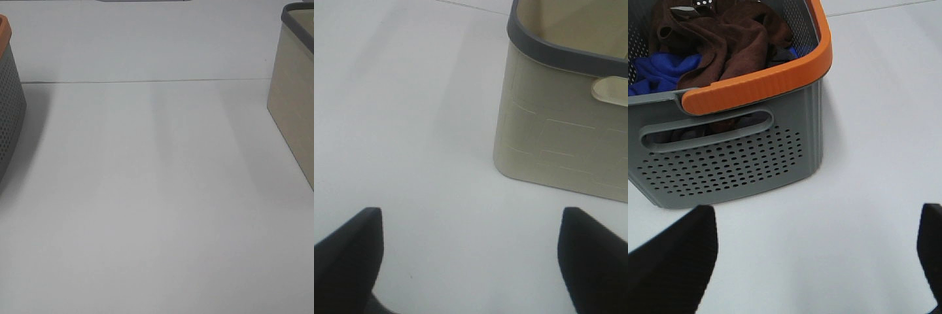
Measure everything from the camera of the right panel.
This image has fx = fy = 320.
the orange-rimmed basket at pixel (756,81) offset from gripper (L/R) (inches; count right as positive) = -1.9
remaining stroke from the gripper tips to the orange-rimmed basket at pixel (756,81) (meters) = 0.169
